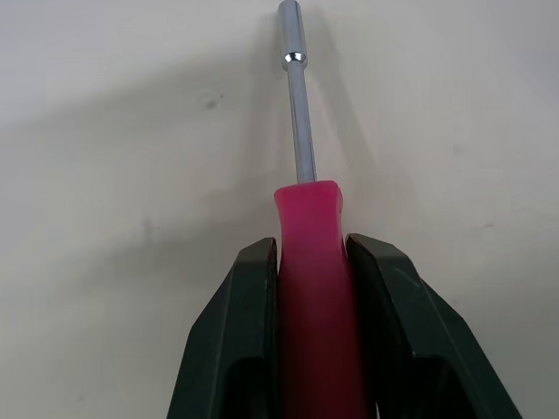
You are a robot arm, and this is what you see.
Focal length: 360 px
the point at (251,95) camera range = 128 mm
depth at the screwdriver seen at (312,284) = 80 mm
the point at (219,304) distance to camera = 67 mm
